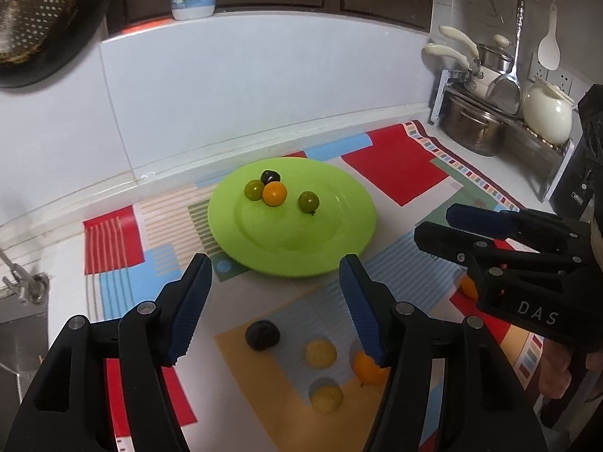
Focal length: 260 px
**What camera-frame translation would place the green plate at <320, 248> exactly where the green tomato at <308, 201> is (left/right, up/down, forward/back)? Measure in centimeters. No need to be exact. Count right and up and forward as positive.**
-1, +5, +4

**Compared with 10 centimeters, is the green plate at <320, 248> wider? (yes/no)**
Yes

